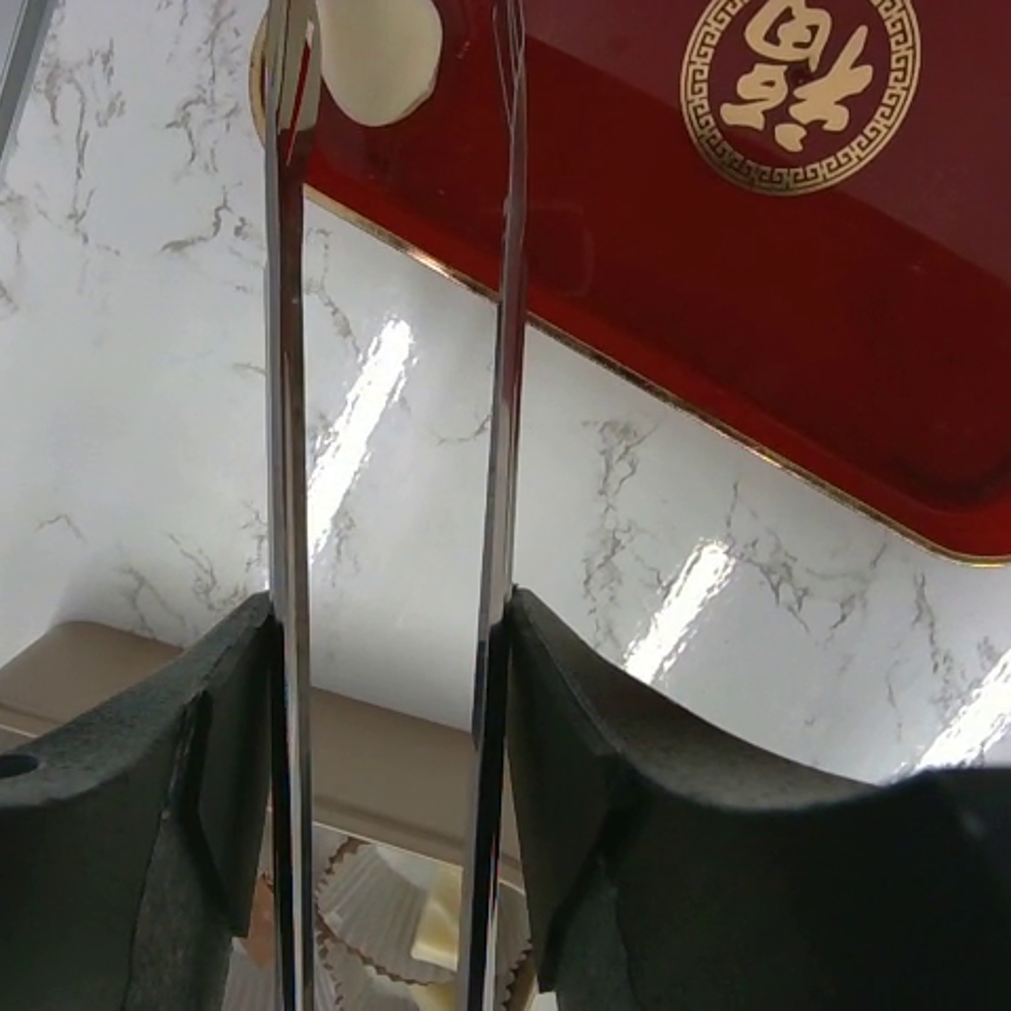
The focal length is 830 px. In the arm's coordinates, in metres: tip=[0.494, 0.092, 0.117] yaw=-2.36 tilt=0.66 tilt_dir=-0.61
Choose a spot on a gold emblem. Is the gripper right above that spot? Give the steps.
Gold emblem: at (795, 85)
Going straight down, the gripper lands at: (440, 492)
Offset right in the image ≈ 0.088 m
Offset up in the image ≈ 0.106 m
Image right, in the arm's axes = (cos(yaw), sin(yaw)) = (cos(-2.36), sin(-2.36)) = (-0.710, -0.704)
Image up, in the arm's axes = (-sin(yaw), cos(yaw)) = (0.704, -0.710)
Move = offset right * image right + offset up * image up = 0.088 * (-0.710, -0.704) + 0.106 * (0.704, -0.710) = (0.012, -0.137) m
Goal = tip + move = (0.494, 0.092) + (0.012, -0.137) = (0.506, -0.045) m
Length of the move = sqrt(0.012^2 + (-0.137)^2) = 0.138 m
Lined up (within 0.02 m)? 0.138 >= 0.02, so no
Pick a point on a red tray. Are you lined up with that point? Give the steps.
Red tray: at (833, 285)
Going straight down, the gripper lands at: (440, 492)
Offset right in the image ≈ 0.102 m
Offset up in the image ≈ 0.058 m
Image right, in the arm's axes = (cos(yaw), sin(yaw)) = (cos(-2.36), sin(-2.36)) = (-0.710, -0.704)
Image up, in the arm's axes = (-sin(yaw), cos(yaw)) = (0.704, -0.710)
Move = offset right * image right + offset up * image up = 0.102 * (-0.710, -0.704) + 0.058 * (0.704, -0.710) = (-0.032, -0.113) m
Goal = tip + move = (0.494, 0.092) + (-0.032, -0.113) = (0.462, -0.021) m
Length of the move = sqrt((-0.032)^2 + (-0.113)^2) = 0.117 m
Lined up (within 0.02 m)? 0.117 >= 0.02, so no
